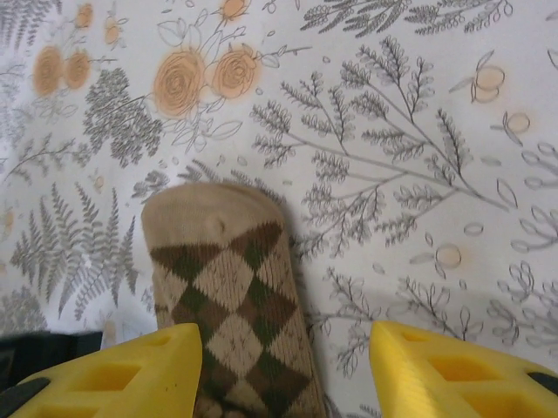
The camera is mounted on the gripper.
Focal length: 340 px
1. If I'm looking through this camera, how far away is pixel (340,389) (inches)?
5.9
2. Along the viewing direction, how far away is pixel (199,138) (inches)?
7.6
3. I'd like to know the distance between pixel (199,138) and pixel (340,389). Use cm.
14.8
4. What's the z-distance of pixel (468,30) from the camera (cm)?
13.1
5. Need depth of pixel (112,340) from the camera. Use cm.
22.3
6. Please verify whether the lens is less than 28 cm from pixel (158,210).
yes
